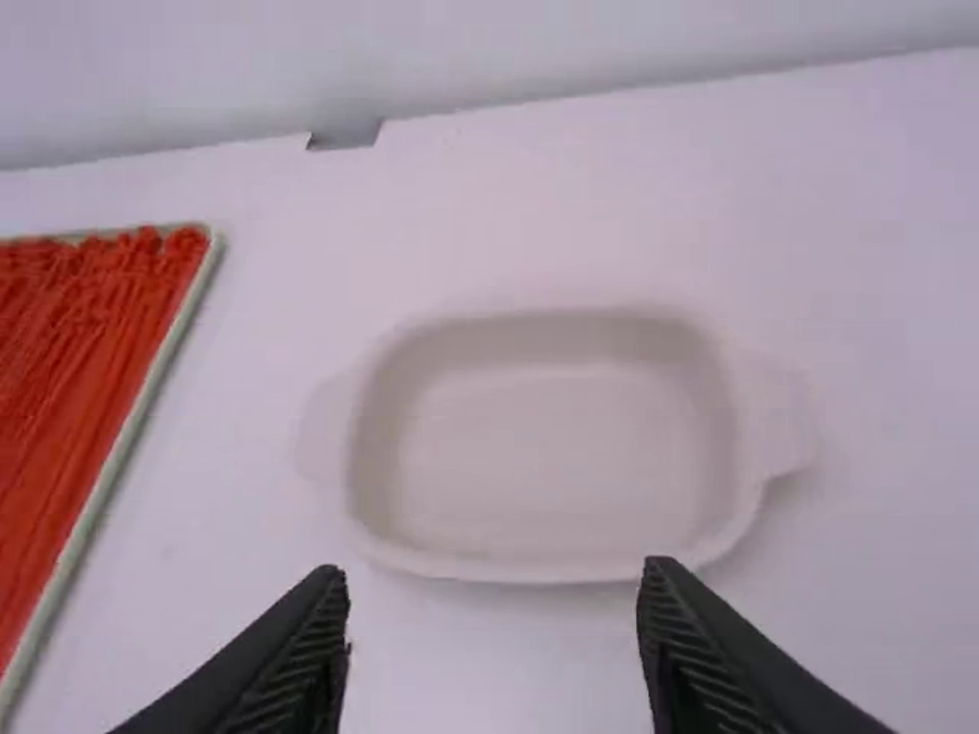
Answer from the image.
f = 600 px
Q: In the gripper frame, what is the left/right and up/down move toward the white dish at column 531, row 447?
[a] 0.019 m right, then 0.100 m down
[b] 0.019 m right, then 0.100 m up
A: a
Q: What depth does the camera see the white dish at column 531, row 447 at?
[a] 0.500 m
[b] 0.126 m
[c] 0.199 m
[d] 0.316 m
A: d
